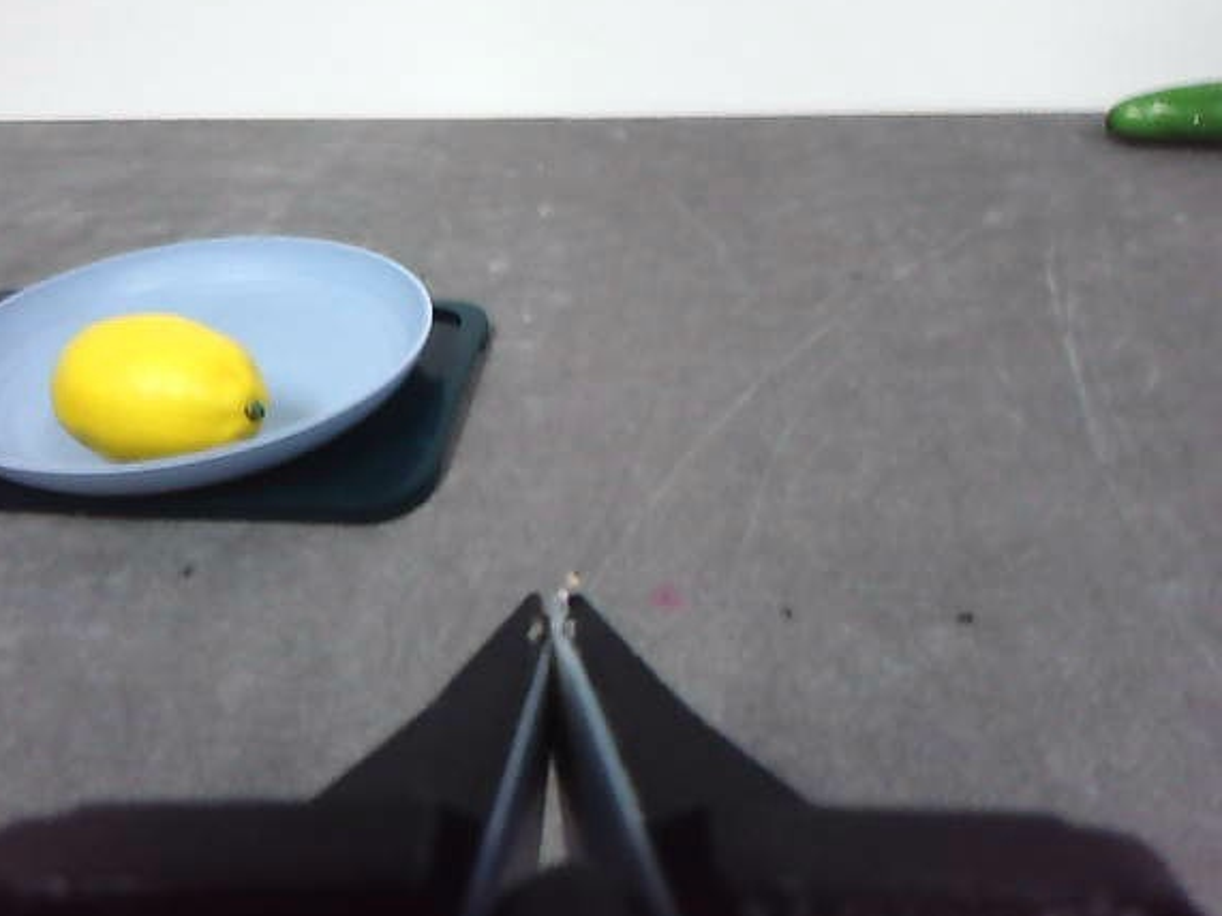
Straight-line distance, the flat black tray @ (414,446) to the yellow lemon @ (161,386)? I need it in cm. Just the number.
9.3
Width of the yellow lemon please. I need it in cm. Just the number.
7.0
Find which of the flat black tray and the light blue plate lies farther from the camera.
light blue plate
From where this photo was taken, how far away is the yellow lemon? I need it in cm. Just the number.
32.8
